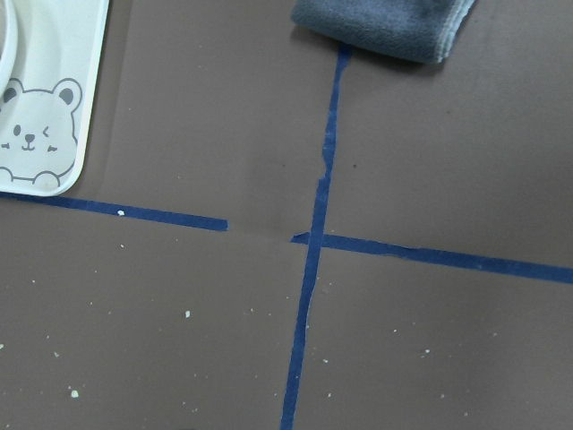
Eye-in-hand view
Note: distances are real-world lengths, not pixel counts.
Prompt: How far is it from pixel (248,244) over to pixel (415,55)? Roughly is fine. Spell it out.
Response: seven inches

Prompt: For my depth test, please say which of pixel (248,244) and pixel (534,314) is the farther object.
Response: pixel (248,244)

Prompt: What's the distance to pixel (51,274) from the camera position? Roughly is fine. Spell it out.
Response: fifteen inches

